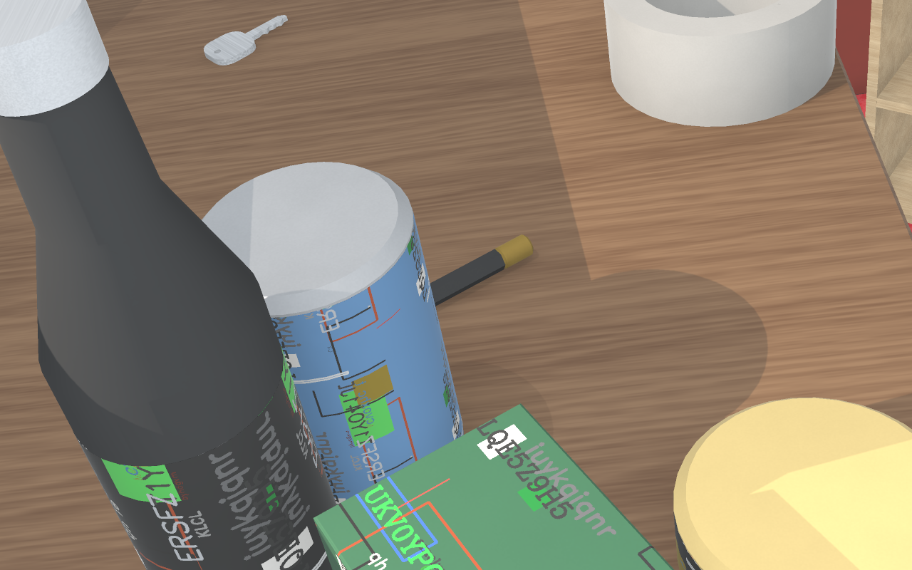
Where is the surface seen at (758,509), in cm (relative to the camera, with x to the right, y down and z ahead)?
(9.1, 6.8, 39.2)

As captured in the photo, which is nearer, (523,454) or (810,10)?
(523,454)

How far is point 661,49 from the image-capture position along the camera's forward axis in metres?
0.58

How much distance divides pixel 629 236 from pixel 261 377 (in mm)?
247

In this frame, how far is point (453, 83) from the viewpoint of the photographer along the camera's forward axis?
660 millimetres

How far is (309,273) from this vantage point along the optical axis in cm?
39.1

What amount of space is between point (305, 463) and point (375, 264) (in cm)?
6.4

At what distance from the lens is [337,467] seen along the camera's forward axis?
43.0 centimetres

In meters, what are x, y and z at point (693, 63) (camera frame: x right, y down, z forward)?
(0.106, -0.098, 0.577)

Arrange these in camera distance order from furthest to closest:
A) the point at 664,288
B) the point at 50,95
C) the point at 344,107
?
the point at 344,107 → the point at 664,288 → the point at 50,95

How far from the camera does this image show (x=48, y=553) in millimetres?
470

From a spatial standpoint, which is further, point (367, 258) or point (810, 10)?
point (810, 10)

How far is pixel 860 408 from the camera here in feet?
1.36

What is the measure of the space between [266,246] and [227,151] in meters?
0.26

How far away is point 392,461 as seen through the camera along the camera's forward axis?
43.4 cm

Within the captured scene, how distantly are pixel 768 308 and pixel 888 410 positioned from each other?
66 mm

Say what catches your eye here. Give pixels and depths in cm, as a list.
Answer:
- can [348, 313]: 39.0 cm

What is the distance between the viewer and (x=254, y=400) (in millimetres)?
339
